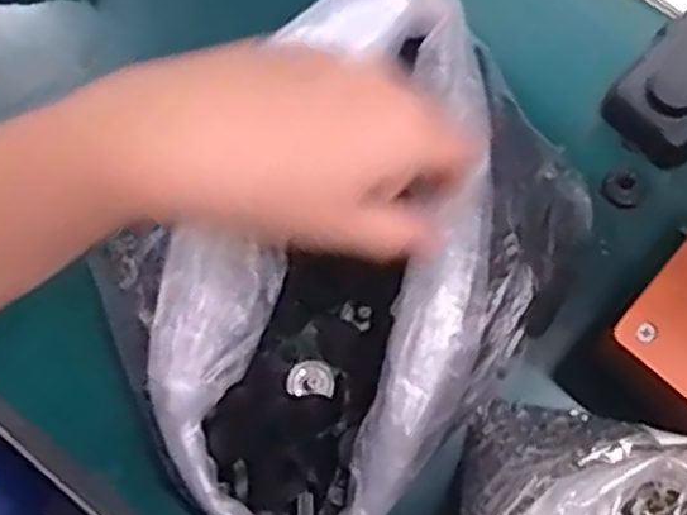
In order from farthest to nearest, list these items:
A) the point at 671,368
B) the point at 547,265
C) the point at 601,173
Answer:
the point at 601,173 > the point at 547,265 > the point at 671,368

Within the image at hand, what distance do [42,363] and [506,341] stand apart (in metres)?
0.196

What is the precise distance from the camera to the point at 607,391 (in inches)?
14.05

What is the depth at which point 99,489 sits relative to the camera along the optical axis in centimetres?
38.2

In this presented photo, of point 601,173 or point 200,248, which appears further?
point 601,173

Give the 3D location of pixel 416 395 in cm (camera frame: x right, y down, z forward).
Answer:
(2.8, 5.2, 33.3)

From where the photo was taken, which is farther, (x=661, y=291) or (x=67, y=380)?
(x=67, y=380)

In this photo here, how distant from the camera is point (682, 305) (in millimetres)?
314

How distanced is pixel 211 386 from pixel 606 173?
0.205 metres

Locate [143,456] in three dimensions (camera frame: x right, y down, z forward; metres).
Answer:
(-0.080, 0.081, 0.376)

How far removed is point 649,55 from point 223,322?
237 mm

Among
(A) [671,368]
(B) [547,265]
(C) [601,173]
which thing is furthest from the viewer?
(C) [601,173]

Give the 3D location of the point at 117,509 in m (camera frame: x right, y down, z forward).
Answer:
(-0.091, 0.103, 0.379)

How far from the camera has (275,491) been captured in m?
0.361

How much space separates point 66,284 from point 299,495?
0.437ft

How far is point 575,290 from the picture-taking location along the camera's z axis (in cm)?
39.2

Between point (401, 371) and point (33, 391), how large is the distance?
0.537 feet

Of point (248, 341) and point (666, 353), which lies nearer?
point (666, 353)

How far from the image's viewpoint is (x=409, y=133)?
28.0cm

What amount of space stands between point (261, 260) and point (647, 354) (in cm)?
15.7

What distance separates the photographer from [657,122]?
1.299 feet

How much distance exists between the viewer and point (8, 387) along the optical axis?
1.304 ft

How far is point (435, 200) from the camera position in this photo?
0.339 metres
